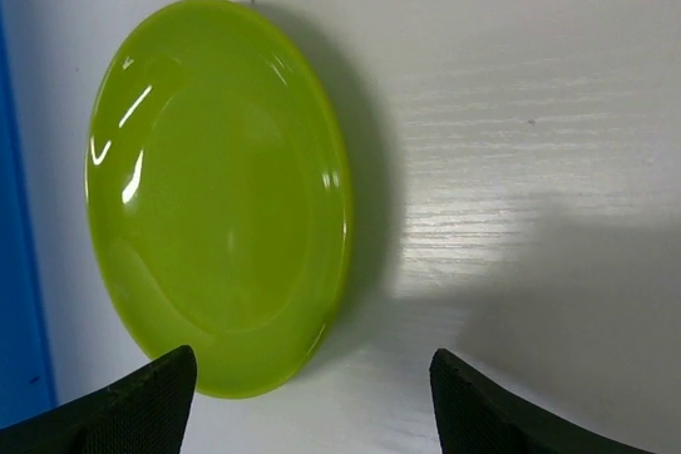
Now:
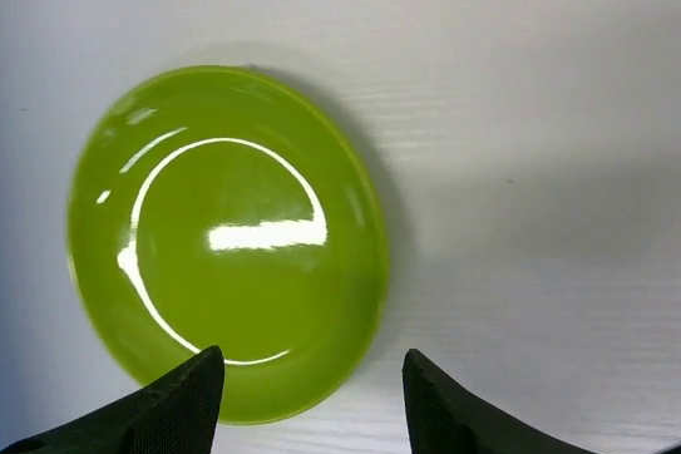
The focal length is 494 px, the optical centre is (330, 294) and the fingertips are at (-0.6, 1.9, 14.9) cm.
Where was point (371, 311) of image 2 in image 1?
[338, 287]
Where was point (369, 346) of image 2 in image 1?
[336, 325]
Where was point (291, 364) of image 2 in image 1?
[270, 336]
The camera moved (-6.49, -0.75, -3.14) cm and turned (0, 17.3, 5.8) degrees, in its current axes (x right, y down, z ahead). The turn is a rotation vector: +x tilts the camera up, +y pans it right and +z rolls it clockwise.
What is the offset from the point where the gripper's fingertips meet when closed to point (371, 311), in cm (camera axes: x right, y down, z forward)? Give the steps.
In image 1: (338, 287)
Lens distortion: small
With the camera's turn undone = (338, 287) rotated by (0, -17.3, -5.8) degrees = (184, 294)
Shift in x = 184 − 371 = -187 px
Pixels from centre = 184 − 330 = -146 px
Depth = (focal length × move right − pixels from centre × move ahead) ÷ shift = (494 × (-6.49) − (-146) × (-3.14)) ÷ (-187) = (-3206.06 − 458.44) ÷ (-187) = -3664.5 ÷ (-187) = 19.6 cm
Right of the camera = (x − centre x) × depth ÷ focal length = (371 − 330) × 19.6 ÷ 494 = 1.6 cm
Down from the camera = (y − centre y) × depth ÷ focal length = (311 − 294) × 19.6 ÷ 494 = 0.7 cm
From the fingertips = (right, down, depth) − fingertips = (1.6, 0.7, 19.6) − (-0.6, 1.9, 14.9) = (2.2, -1.2, 4.7) cm
If I closed now, would that point be between the fingertips? no
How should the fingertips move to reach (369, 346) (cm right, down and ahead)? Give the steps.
In image 1: (336, 325)
Lens distortion: small
With the camera's turn undone = (336, 325) rotated by (0, -17.3, -5.8) degrees = (186, 333)
Shift in x = 186 − 369 = -183 px
Pixels from centre = 186 − 330 = -144 px
Depth = (focal length × move right − pixels from centre × move ahead) ÷ shift = (494 × (-6.49) − (-144) × (-3.14)) ÷ (-183) = (-3206.06 − 452.16) ÷ (-183) = -3658.22 ÷ (-183) = 20.0 cm
Right of the camera = (x − centre x) × depth ÷ focal length = (369 − 330) × 20.0 ÷ 494 = 1.6 cm
Down from the camera = (y − centre y) × depth ÷ focal length = (346 − 294) × 20.0 ÷ 494 = 2.1 cm
From the fingertips = (right, down, depth) − fingertips = (1.6, 2.1, 20.0) − (-0.6, 1.9, 14.9) = (2.2, 0.2, 5.1) cm
If I closed now, would that point be between the fingertips? no
